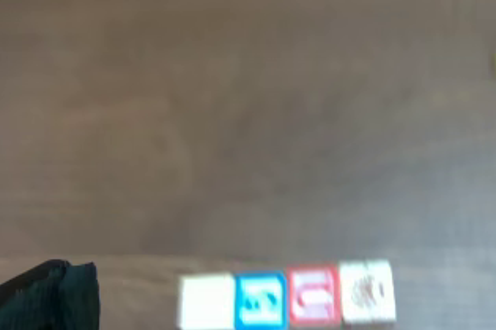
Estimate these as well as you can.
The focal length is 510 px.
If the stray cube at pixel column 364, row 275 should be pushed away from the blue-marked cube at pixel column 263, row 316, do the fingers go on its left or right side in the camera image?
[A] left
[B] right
A
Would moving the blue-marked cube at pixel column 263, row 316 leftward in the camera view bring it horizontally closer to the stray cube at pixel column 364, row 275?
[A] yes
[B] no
B
